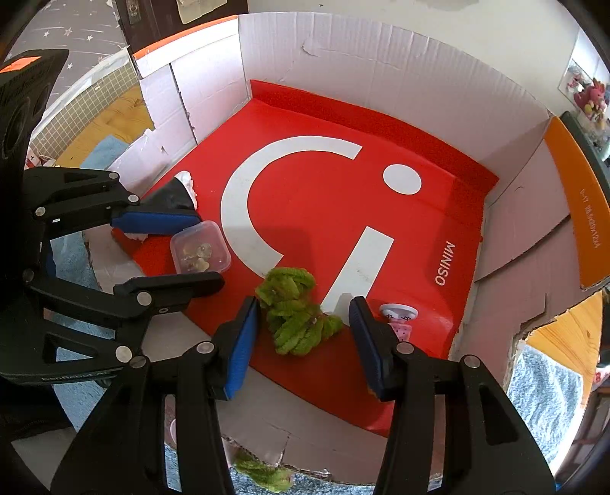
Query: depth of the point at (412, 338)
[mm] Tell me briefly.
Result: Estimated at 115 millimeters.
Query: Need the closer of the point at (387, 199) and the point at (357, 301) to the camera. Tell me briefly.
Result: The point at (357, 301) is closest.
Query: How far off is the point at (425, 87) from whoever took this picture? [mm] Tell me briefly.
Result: Close to 127 millimeters.
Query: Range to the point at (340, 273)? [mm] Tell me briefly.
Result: Depth: 136 millimeters.
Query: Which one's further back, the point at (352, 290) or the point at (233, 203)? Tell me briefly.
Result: The point at (233, 203) sits farther back.
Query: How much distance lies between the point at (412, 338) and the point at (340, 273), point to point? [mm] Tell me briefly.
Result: About 58 millimeters apart.
